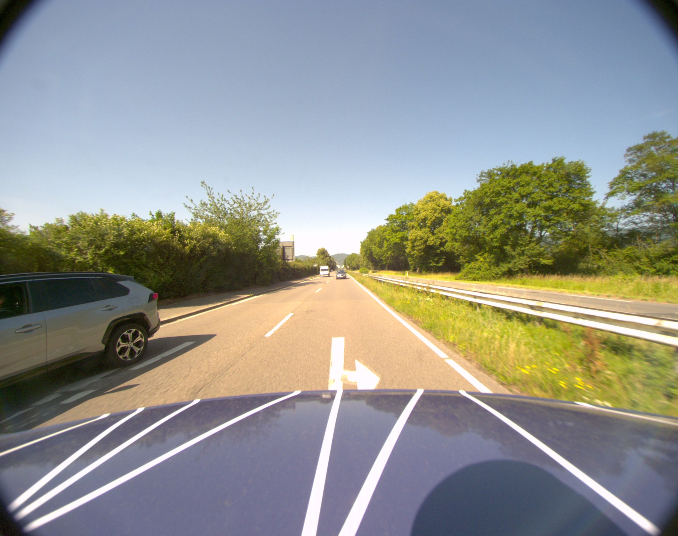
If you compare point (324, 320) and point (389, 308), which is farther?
point (389, 308)

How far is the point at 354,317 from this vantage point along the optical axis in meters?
10.3

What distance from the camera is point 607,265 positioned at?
2355cm

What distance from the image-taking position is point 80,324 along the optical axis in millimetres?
3469

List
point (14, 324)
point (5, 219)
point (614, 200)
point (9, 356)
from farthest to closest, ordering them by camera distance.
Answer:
point (614, 200) > point (5, 219) > point (14, 324) > point (9, 356)

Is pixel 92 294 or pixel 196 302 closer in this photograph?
pixel 92 294

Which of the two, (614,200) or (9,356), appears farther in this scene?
(614,200)

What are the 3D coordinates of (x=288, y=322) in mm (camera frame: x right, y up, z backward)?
(-1687, -1698, -7820)

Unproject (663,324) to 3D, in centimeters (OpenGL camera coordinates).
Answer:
(1223, -204, -900)

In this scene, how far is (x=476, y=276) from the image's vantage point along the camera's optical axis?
28410mm

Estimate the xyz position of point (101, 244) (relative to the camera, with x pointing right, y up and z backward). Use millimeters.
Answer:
(-8898, 971, -8852)

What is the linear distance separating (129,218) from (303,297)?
33.2ft

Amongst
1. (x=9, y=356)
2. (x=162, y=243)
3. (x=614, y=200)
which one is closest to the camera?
(x=9, y=356)

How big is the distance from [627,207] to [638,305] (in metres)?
14.1

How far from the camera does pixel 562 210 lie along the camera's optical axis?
20596 mm

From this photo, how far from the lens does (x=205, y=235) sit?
46.9ft

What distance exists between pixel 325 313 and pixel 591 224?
26.0 m

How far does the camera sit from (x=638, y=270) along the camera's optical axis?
2127 cm

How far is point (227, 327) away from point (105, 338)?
3983mm

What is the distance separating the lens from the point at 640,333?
736cm

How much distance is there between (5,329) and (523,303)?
65.4 ft

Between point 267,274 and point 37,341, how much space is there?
72.0 ft

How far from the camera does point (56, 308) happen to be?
3329 millimetres
